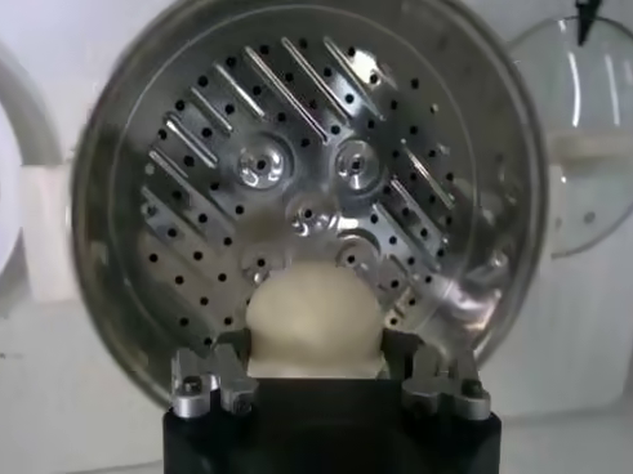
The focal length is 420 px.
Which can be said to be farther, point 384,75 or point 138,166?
point 384,75

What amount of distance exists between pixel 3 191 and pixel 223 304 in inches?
9.65

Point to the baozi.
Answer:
(315, 325)

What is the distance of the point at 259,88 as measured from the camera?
0.288m

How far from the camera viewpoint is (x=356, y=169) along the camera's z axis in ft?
1.039

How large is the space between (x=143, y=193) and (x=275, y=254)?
103mm

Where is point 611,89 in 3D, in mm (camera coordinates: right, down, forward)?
(355, -178, 523)

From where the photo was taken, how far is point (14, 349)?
421 millimetres

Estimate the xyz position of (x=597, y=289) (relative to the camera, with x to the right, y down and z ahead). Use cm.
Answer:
(38.1, 7.1, 58.7)

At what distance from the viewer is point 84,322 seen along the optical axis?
433mm

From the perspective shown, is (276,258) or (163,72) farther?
(276,258)

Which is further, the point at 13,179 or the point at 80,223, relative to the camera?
the point at 13,179

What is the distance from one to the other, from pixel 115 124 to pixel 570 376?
66.5 centimetres

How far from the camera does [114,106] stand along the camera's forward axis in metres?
0.231

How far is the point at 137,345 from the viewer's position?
25.3 cm

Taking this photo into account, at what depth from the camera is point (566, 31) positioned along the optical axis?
494 mm

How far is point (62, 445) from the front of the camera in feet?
1.489

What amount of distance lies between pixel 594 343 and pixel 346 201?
1.651 feet
